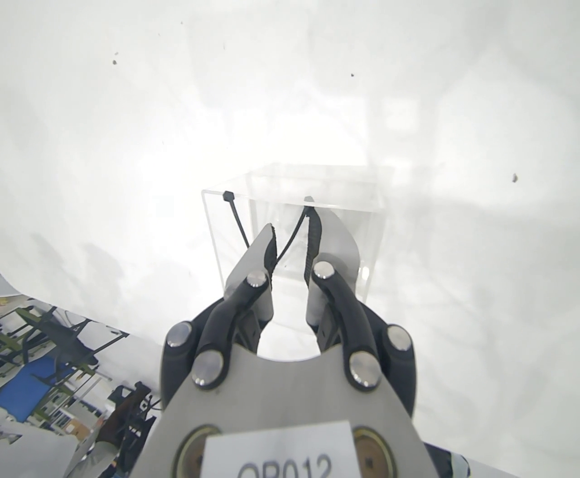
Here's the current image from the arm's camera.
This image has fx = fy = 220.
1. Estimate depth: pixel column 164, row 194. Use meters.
Around 0.177 m
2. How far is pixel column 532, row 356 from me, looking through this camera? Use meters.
Around 0.136 m
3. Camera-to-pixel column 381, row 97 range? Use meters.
Around 0.101 m
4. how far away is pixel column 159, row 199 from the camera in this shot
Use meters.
Around 0.181 m
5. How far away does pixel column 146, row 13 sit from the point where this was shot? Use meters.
Around 0.114 m
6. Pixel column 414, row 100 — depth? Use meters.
Around 0.098 m
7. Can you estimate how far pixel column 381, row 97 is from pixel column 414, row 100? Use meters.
Around 0.015 m
